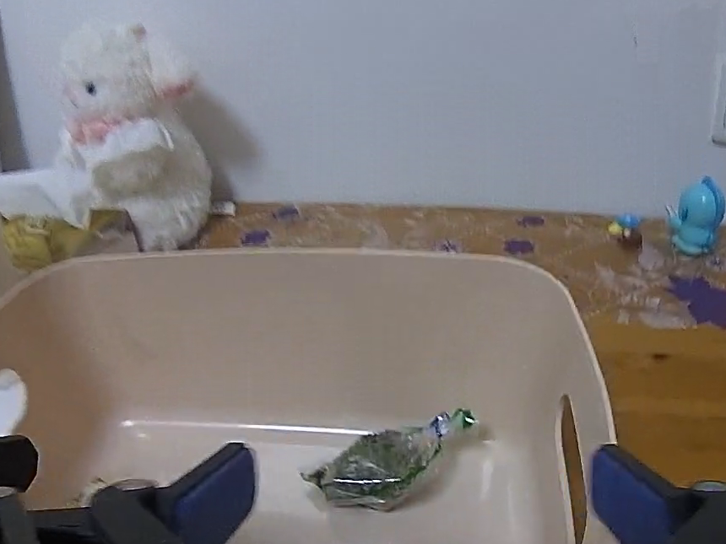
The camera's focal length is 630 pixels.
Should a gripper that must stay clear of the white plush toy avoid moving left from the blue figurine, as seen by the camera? Yes.
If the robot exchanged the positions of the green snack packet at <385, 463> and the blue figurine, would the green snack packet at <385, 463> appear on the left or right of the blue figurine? Right.
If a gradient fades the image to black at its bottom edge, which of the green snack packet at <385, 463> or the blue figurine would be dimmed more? The green snack packet.
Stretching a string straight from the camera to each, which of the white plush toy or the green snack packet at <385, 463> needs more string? The white plush toy.
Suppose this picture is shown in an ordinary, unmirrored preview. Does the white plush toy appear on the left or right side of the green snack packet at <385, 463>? Left.
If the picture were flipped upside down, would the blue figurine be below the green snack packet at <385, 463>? Yes.
